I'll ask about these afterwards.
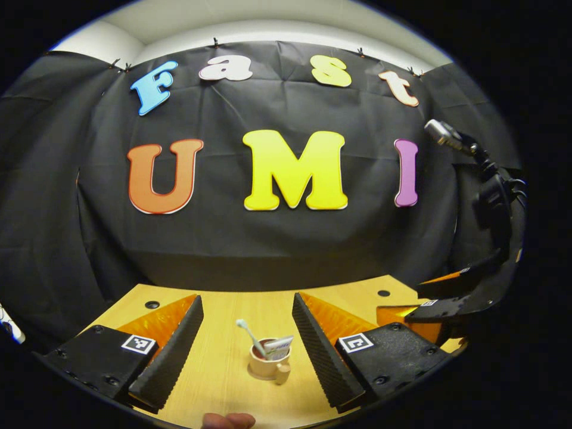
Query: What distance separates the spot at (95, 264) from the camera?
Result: Roughly 430 mm from the viewpoint.
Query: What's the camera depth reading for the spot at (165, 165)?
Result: 533 mm or so.
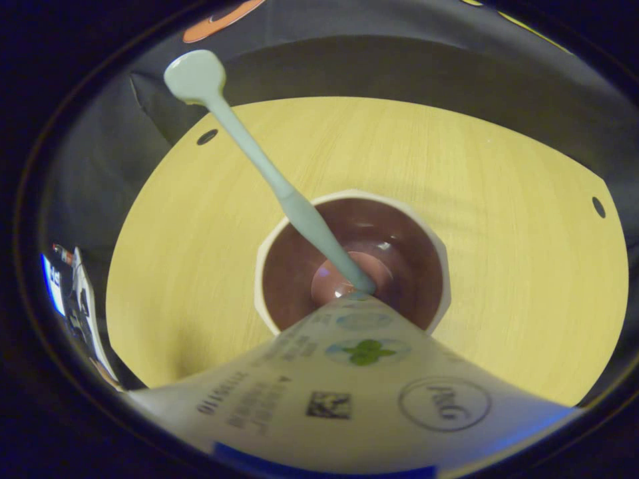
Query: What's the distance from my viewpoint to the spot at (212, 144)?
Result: Estimated at 344 mm.
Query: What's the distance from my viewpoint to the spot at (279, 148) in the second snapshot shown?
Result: Somewhere near 290 mm.
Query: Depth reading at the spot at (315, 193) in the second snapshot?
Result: It's 245 mm away.
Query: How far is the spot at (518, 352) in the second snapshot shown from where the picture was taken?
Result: Close to 126 mm.
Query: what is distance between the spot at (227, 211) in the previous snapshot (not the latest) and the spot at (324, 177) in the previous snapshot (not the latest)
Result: Around 352 mm, point to point.
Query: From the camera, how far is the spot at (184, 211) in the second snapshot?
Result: 287 mm.
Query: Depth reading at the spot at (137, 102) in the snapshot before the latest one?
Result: Approximately 479 mm.
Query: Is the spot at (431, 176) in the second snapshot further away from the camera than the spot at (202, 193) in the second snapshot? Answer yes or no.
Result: no
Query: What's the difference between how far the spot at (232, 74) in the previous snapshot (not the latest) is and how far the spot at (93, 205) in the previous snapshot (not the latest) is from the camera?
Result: The spot at (232, 74) in the previous snapshot (not the latest) sits 127 mm further back.
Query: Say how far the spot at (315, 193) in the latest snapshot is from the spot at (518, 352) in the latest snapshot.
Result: approx 307 mm
